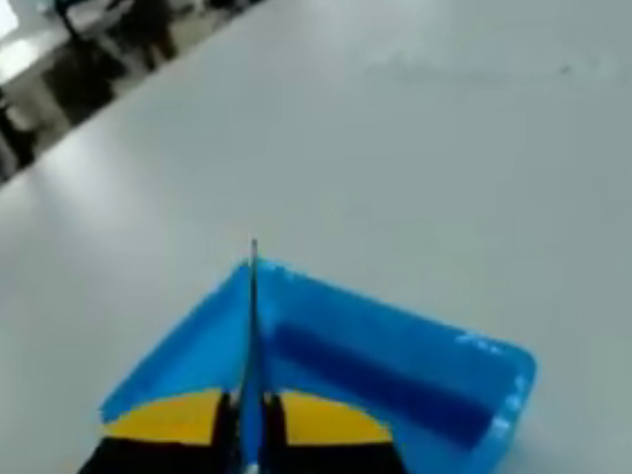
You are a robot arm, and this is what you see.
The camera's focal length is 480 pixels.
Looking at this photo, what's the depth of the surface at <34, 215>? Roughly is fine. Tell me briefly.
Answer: 523 mm or so.
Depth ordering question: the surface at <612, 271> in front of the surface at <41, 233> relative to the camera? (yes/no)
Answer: Yes.
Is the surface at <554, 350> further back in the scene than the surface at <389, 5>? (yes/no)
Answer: No.
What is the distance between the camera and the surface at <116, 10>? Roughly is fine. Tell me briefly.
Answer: 1789 mm.
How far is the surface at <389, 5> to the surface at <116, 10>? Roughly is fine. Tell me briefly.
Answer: Just about 1627 mm.
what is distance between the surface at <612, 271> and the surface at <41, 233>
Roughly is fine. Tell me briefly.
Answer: It comes to 538 mm.
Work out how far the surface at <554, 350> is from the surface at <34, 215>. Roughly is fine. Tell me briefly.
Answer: It's about 565 mm.
